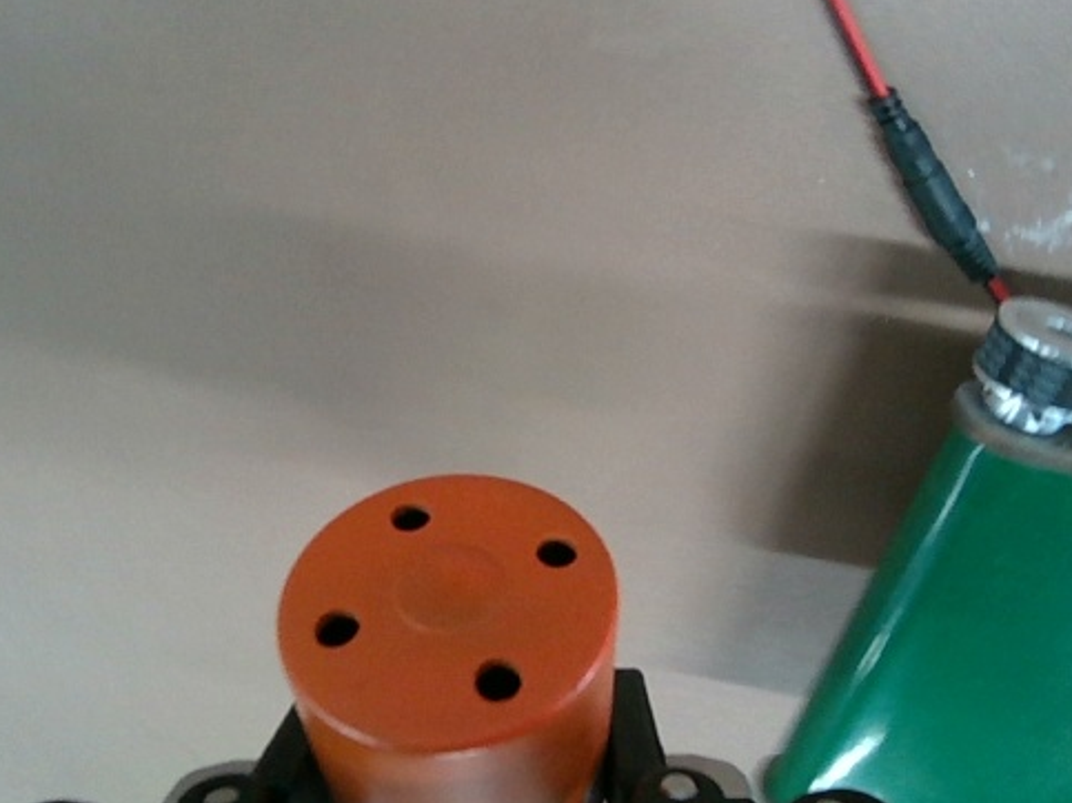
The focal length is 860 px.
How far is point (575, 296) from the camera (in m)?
0.255
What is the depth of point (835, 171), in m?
0.226
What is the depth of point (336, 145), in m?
0.238
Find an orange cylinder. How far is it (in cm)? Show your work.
Position in the image: (447, 615)
Endpoints: (296, 694), (611, 694)
Apparent span = 611 - 296 = 315 px
Physical span ~ 4.1 cm
Depth = focal length * physical span / apparent span = 860 * 4.1 / 315 = 11.2 cm
